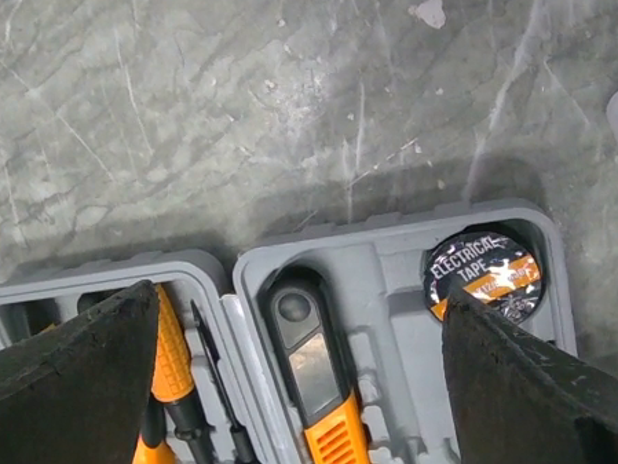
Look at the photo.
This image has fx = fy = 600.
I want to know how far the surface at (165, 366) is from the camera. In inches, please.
around 10.1 inches
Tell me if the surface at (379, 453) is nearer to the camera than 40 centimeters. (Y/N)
Y
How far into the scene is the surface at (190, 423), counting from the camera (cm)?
around 27.2 centimeters
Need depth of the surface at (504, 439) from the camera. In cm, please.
around 9.7 centimeters
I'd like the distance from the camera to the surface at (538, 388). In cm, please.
around 8.4 centimeters
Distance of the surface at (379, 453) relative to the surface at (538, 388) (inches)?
around 7.4 inches
